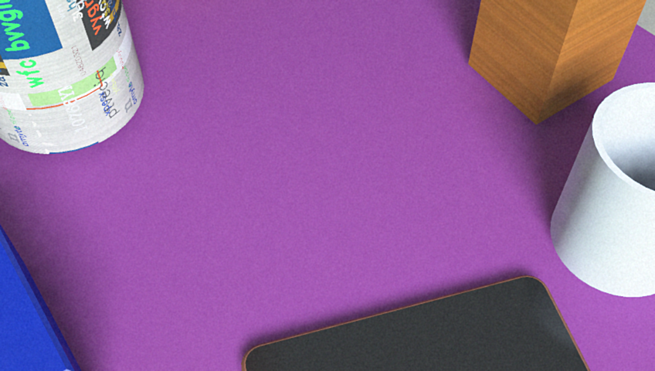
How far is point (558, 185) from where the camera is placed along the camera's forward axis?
1.331ft

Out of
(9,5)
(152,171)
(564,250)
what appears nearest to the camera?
(9,5)

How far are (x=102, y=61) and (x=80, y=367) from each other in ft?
0.48

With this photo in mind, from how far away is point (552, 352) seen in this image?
0.34m

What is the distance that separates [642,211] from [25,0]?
27.5cm

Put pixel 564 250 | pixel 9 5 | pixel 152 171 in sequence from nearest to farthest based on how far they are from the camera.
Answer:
pixel 9 5, pixel 564 250, pixel 152 171

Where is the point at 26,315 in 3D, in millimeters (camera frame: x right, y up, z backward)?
(-115, -50, -294)

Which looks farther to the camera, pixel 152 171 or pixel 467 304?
pixel 152 171

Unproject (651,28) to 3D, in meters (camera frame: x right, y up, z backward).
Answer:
(0.744, 0.359, -1.768)

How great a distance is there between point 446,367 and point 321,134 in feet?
0.49

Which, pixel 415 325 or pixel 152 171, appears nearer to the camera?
pixel 415 325

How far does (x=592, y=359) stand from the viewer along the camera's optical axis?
0.35 metres

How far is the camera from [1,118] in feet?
1.29

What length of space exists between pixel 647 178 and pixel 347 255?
15.6 cm

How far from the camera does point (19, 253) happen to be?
0.38m

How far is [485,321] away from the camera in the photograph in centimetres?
35.0

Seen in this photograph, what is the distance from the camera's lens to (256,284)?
0.37m

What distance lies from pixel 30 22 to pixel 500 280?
24.4cm

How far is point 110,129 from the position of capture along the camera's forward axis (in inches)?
16.32

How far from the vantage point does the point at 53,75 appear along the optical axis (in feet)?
1.21

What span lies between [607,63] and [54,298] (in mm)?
316

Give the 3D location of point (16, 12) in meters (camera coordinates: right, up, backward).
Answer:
(-0.135, 0.075, -0.334)
